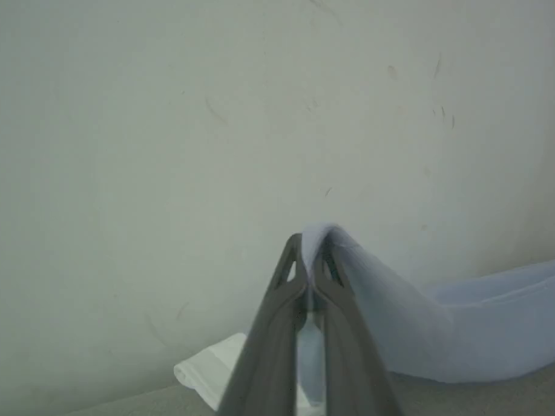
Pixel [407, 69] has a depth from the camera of three hundred one millimetres.
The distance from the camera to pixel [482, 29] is two hundred ninety-five millimetres.
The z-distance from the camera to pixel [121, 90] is two hundred seventy-four millimetres.
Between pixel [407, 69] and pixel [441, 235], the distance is two hundred forty millimetres.
